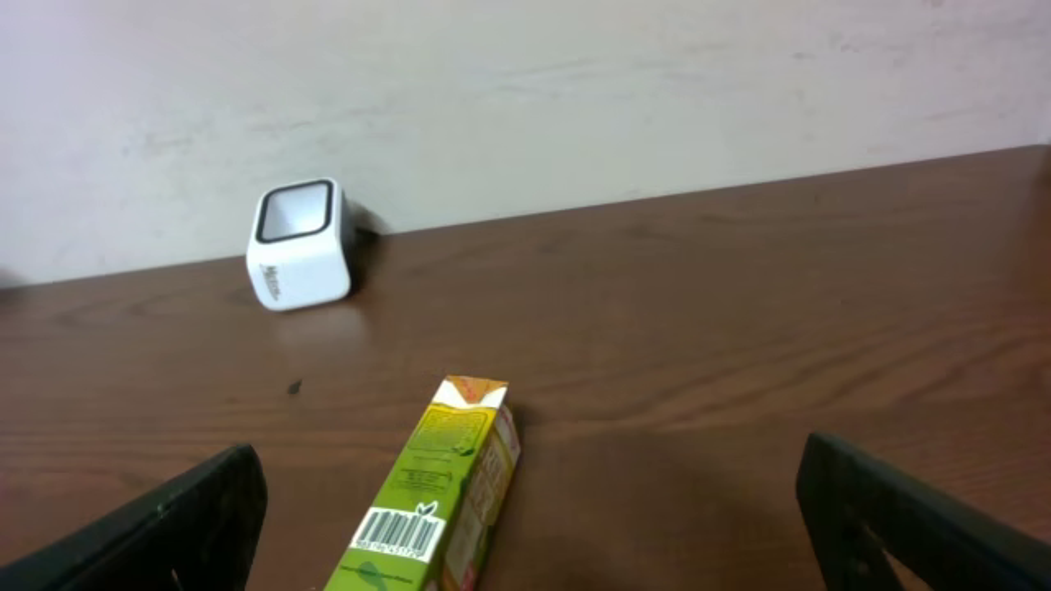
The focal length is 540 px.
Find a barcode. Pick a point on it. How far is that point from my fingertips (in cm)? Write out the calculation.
Where the fingertips would meet: at (519, 489), depth ≈ 9.5 cm
Barcode: at (396, 532), depth ≈ 21.8 cm
Forward = object depth - fingertip depth = 21.8 - 9.5 = 12.3 cm
Right of the fingertips ≈ -5.1 cm
Down from the fingertips ≈ 6.3 cm
Straight-line distance = √(forward² + right² + down²) = √(12.3² + (-5.1)² + 6.3²) = 14.7 cm
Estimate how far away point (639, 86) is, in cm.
54.6
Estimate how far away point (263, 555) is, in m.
0.28
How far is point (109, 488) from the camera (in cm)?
34.4
